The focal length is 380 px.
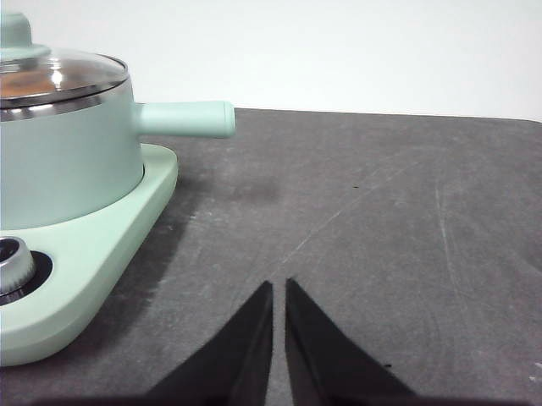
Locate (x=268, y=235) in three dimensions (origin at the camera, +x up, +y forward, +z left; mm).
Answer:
(-33, 368, 9)

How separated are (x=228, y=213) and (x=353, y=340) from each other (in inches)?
7.46

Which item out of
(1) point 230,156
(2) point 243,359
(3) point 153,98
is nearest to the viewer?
(2) point 243,359

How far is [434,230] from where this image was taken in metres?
0.38

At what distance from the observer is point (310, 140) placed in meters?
0.58

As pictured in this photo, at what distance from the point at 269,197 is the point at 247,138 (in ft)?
0.60

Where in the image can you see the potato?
[30, 82]

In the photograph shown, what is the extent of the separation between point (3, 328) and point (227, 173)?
30.8cm

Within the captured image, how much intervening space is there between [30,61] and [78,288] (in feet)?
0.56

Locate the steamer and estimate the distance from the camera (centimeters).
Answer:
(59, 161), 26.3 centimeters

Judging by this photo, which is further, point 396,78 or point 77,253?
point 396,78

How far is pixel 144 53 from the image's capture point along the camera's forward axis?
680 millimetres

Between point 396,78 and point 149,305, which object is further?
point 396,78

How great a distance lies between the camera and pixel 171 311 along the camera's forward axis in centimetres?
28.3

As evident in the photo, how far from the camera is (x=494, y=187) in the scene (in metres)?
0.46

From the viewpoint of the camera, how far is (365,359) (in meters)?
0.08

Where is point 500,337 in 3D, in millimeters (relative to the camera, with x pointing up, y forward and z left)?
(-96, 271, -157)

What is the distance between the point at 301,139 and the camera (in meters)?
0.58

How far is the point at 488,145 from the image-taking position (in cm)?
58.0

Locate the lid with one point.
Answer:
(63, 74)
